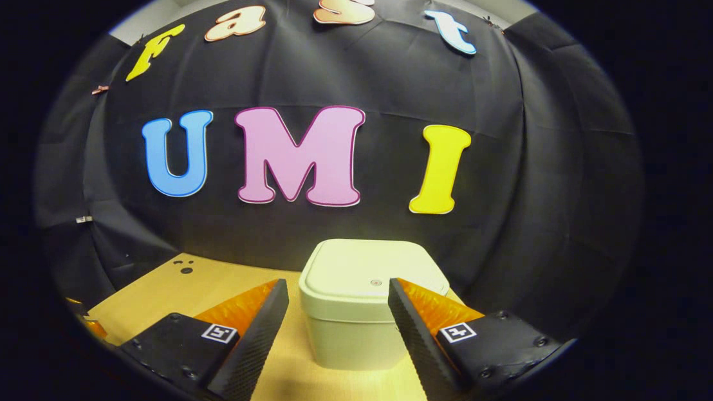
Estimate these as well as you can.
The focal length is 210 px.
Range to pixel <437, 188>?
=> ~60.4 cm
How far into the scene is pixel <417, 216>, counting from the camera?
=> ~63.7 cm
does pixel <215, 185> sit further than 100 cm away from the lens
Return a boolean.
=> false
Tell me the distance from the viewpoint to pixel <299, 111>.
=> ~48.1 cm
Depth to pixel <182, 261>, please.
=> ~63.2 cm
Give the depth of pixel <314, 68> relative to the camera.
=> ~44.6 cm
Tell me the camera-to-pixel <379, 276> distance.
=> ~27.2 cm
